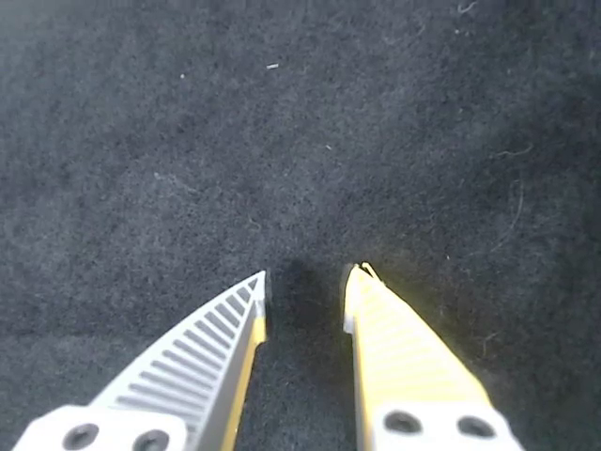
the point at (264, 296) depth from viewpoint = 4 inches
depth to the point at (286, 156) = 5 inches
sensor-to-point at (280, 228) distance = 5 inches
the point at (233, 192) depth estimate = 5 inches
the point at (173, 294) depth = 5 inches
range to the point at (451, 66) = 5 inches
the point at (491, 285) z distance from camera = 5 inches
